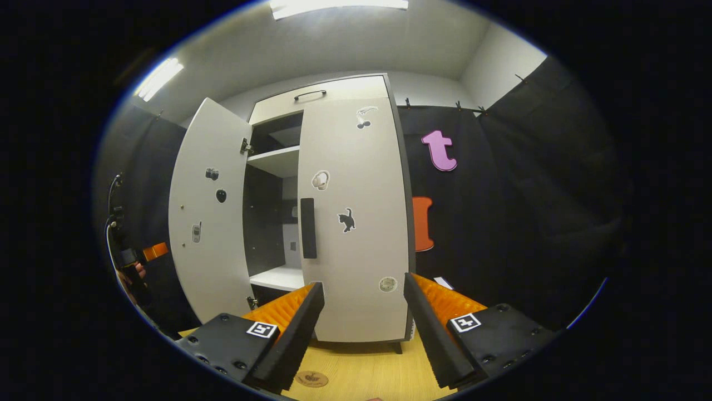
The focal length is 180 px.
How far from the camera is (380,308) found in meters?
0.367

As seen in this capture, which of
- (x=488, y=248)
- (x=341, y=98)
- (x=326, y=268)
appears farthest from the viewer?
(x=488, y=248)

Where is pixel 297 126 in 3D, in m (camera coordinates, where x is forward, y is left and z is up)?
(0.604, 0.229, 0.348)

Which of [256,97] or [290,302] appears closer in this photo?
[290,302]

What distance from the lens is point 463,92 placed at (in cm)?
124.3

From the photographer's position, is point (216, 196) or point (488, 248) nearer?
point (216, 196)

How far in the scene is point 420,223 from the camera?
2.854ft

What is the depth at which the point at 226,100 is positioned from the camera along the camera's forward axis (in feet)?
3.600

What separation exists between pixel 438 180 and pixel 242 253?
992 mm

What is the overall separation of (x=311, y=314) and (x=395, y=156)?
0.400m

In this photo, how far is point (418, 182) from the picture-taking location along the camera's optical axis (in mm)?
909

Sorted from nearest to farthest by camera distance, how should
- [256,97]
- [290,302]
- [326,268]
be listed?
[290,302] → [326,268] → [256,97]

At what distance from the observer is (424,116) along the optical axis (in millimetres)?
975

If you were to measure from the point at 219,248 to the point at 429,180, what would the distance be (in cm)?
99.3

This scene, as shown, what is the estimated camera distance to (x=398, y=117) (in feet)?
1.420

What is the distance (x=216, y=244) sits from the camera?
0.384 meters

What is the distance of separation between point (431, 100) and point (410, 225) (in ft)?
4.880

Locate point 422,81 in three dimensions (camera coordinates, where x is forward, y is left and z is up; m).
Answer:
(1.276, -0.657, 1.402)

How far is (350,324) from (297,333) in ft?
1.339

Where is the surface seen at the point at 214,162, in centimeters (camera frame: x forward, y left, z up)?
(37.7, 40.5, 13.6)

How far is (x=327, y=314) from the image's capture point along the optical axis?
37.9 centimetres

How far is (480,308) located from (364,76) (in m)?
0.750

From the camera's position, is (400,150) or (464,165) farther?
(464,165)
